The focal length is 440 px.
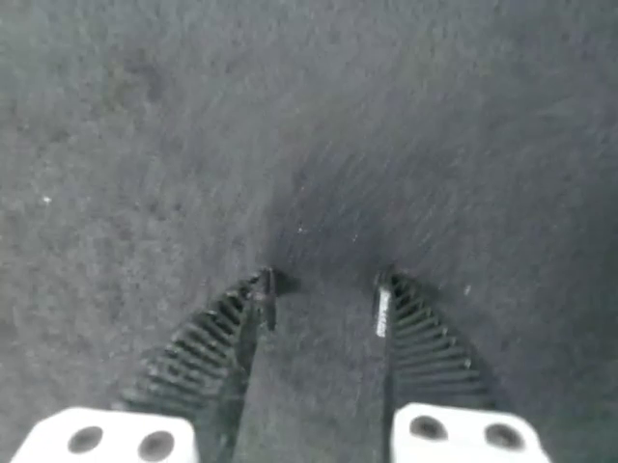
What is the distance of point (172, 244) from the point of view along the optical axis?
128mm

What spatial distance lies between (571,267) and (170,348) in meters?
0.11

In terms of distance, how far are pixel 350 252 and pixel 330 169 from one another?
0.02m

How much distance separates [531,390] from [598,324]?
27 millimetres

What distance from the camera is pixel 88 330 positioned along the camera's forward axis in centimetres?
13.8

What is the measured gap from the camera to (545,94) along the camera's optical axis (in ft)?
0.36

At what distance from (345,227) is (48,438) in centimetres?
8.1

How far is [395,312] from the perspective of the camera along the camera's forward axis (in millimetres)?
107

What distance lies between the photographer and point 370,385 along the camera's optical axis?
137 mm

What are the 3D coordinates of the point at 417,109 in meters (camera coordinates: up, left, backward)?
(0.030, -0.029, -0.112)

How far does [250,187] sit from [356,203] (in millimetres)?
30

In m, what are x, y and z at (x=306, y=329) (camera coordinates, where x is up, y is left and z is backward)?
(-0.031, -0.001, -0.133)

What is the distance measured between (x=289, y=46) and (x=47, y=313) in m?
0.11

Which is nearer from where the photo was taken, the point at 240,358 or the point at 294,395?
the point at 240,358

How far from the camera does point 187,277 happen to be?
130 mm

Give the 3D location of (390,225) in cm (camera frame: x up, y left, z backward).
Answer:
(0.0, -2.4, -12.1)

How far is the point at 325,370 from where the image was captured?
137mm

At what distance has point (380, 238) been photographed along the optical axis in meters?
0.12

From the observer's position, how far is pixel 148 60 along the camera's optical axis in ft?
0.37
